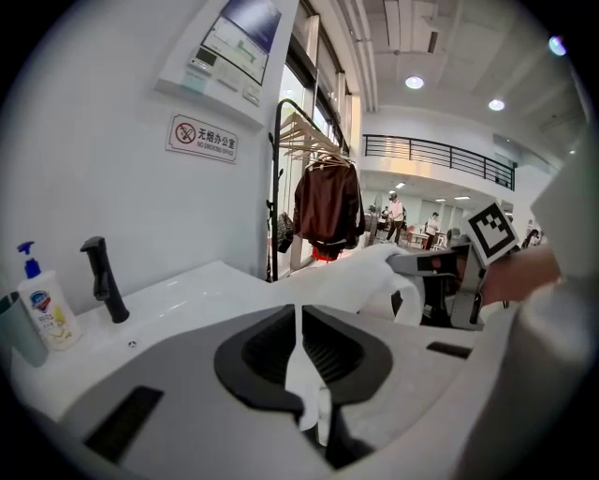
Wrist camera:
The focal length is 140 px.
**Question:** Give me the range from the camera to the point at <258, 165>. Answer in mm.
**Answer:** Its depth is about 563 millimetres.

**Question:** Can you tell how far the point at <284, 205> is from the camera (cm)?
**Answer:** I'd estimate 125.5 centimetres.

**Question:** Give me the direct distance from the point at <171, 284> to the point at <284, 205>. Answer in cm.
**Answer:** My estimate is 106.4 centimetres.

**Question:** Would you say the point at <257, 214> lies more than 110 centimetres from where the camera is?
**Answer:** no

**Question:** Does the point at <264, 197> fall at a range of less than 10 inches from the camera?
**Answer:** no

